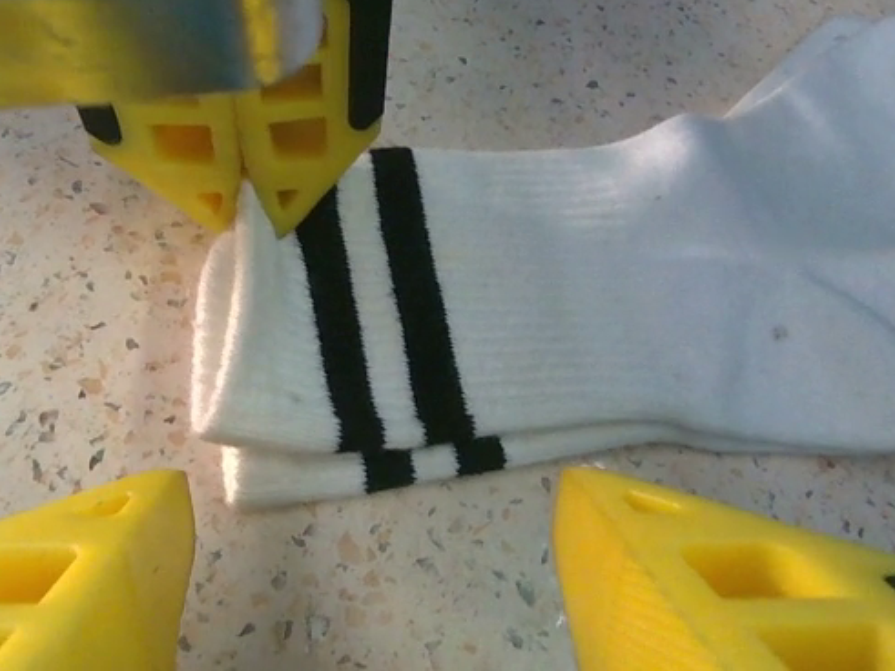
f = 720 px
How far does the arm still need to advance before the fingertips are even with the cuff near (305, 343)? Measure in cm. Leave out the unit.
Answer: 4.8
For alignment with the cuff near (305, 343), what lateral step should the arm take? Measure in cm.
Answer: 1.3 left
